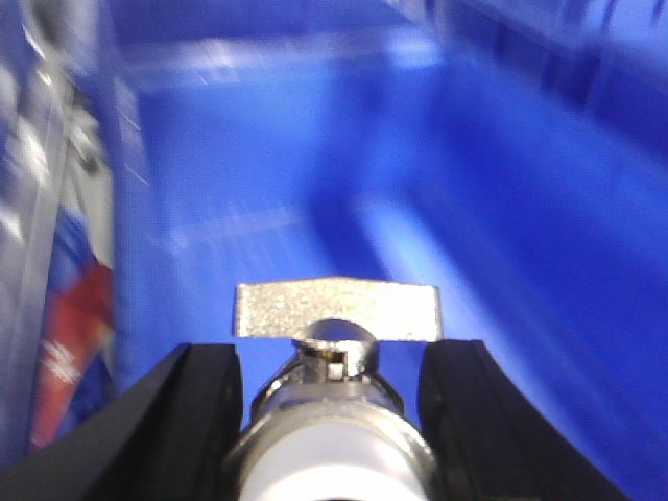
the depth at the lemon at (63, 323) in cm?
I'd need a view that shows the lemon, and this one doesn't.
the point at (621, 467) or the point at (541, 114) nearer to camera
the point at (621, 467)
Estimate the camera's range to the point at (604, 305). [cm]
37.5cm
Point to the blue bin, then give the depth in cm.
(261, 157), 47.8cm
